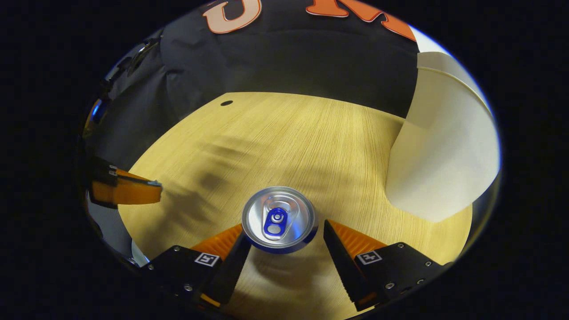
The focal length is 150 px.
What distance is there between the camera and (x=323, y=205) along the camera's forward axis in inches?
8.14

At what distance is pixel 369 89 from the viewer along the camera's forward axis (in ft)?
1.11

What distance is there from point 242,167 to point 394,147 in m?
0.33

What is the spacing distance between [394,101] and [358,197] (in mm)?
411

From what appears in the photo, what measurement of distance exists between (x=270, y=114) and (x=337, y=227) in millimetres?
366

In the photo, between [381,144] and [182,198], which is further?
[381,144]

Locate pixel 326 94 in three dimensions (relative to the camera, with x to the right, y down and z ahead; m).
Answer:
(0.147, -0.282, 0.440)

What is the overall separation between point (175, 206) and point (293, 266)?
0.820ft

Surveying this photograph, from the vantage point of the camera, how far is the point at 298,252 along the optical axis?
0.16m

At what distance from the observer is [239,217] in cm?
20.0

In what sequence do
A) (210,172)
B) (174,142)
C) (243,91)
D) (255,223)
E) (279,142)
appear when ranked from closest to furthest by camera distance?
1. (255,223)
2. (210,172)
3. (279,142)
4. (174,142)
5. (243,91)

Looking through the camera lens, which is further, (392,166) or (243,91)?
(243,91)

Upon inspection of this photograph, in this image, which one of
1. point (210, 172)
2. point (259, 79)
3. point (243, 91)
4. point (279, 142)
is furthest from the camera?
point (243, 91)

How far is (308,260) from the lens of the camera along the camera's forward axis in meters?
0.15

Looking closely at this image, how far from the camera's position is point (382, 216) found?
0.18m

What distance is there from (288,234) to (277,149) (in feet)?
0.71

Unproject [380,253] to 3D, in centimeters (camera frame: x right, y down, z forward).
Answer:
(6.5, 6.9, 6.1)

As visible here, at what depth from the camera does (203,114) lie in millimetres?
449

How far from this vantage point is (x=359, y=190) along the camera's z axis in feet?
0.71

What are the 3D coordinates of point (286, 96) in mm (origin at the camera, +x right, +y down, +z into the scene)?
(3, -286, 474)

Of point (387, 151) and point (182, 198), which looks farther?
point (387, 151)

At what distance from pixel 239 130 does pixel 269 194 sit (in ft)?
0.94

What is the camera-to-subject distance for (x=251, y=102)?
46.2 cm
